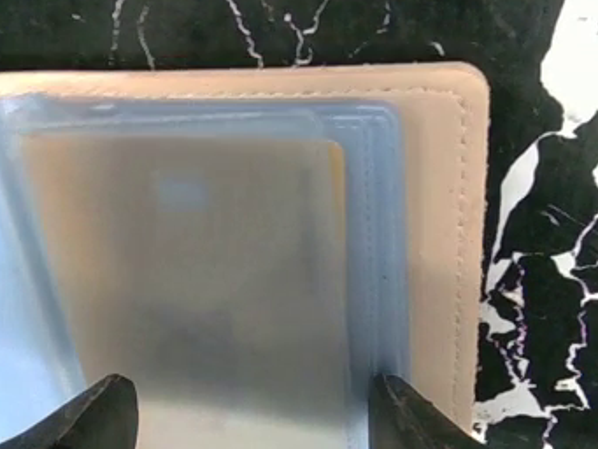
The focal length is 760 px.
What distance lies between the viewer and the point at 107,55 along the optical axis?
0.134 m

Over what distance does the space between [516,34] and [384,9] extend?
0.020 meters

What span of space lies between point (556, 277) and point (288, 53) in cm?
6.0

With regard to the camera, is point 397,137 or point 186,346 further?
point 186,346

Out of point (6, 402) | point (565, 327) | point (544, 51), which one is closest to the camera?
point (544, 51)

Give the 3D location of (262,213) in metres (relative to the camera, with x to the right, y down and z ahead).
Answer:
(-0.006, -0.002, 0.133)

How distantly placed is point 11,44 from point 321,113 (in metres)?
0.058

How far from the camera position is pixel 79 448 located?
103 mm

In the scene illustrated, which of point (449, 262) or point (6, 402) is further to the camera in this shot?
point (6, 402)

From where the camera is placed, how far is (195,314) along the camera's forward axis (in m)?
0.145

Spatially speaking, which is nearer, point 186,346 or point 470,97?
point 470,97

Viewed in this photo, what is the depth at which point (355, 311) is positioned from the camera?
0.454 feet

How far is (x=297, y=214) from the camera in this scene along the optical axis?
132 millimetres

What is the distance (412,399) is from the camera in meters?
0.124

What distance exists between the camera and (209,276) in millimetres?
140

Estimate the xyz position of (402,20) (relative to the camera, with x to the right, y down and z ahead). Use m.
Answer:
(0.016, -0.031, 0.120)

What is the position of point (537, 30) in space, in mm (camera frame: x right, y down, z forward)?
(35, -28, 116)

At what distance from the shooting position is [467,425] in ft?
0.497

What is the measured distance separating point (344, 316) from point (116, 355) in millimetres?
49

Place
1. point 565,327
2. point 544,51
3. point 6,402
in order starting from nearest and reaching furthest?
point 544,51, point 565,327, point 6,402

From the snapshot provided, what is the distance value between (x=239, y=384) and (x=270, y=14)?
2.78 inches

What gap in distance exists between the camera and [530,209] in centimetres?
12.9
